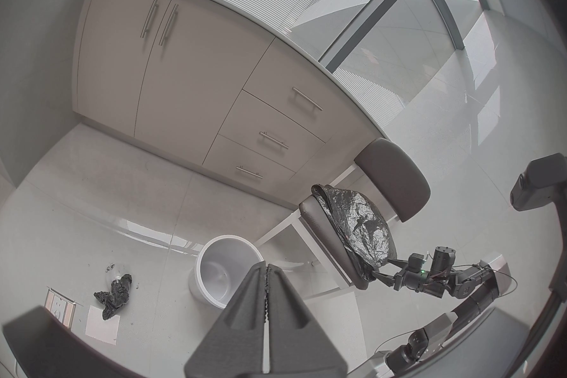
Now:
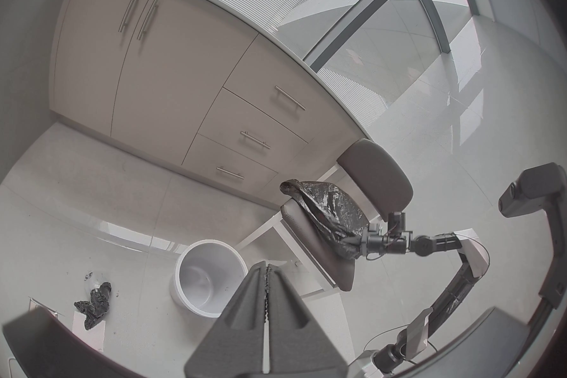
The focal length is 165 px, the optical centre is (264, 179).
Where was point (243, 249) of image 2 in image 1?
[262, 246]
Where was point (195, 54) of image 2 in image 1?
[215, 59]
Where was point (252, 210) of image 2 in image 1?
[270, 209]
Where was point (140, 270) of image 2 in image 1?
[160, 264]
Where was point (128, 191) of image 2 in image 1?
[150, 189]
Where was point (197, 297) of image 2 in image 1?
[215, 291]
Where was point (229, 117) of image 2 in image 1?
[249, 118]
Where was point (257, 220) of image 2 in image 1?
[275, 218]
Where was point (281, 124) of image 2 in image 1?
[299, 124]
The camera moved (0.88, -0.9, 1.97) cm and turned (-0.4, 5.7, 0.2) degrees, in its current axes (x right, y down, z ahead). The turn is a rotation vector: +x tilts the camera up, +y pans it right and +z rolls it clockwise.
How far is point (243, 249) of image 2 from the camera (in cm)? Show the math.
In image 1: (262, 246)
Lens distortion: small
With the camera's turn undone = (262, 246) rotated by (0.4, -5.7, -0.2) degrees = (246, 245)
Parallax in y = 245 - 249 = -4 px, too small to triangulate
Estimated depth ≈ 82.8 cm
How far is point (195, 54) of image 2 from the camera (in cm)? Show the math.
In image 1: (215, 59)
Lens distortion: too large to triangulate
Estimated depth ≈ 42.8 cm
